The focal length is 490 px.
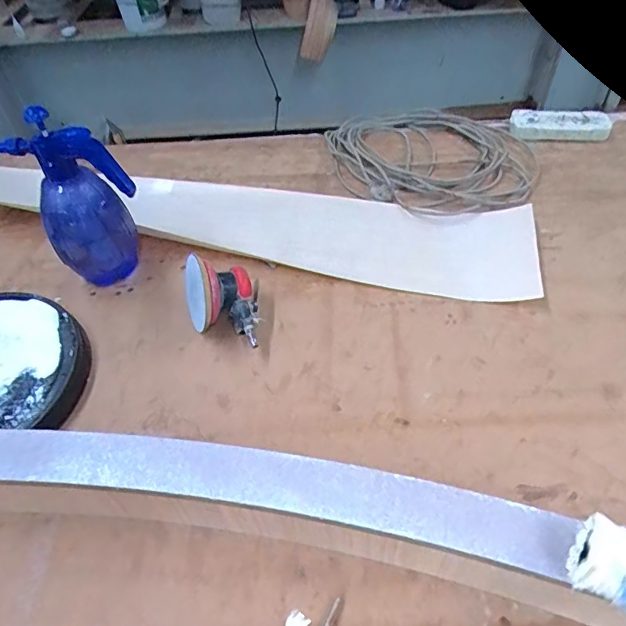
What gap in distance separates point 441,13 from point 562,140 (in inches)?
55.29

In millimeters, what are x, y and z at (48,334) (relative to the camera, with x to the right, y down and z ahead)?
(-402, 33, 738)

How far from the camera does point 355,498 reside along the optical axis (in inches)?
19.38

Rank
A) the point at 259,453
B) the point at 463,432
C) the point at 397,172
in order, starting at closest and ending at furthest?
the point at 259,453 < the point at 463,432 < the point at 397,172

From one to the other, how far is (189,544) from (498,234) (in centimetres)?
67.8

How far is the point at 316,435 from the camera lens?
2.084ft

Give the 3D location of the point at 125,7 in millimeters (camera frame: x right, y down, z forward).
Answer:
(-811, -1326, 2106)

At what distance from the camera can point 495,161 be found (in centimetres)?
98.7

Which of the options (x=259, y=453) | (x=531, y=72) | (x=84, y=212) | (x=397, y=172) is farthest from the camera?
(x=531, y=72)

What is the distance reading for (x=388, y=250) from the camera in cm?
85.4

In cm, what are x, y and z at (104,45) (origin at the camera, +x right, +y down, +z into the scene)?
(-95.2, -122.2, 221.8)

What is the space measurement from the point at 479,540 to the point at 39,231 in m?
0.936

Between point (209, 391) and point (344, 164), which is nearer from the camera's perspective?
point (209, 391)

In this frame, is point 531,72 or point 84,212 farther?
point 531,72

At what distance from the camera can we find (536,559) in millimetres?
442

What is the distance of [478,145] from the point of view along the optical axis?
40.77 inches

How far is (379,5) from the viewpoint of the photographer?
214.0 centimetres

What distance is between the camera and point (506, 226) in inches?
33.47

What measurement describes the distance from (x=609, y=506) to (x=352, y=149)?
781 mm

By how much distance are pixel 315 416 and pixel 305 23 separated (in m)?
2.003

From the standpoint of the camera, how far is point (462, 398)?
0.666 meters

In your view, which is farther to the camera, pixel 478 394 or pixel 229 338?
pixel 229 338
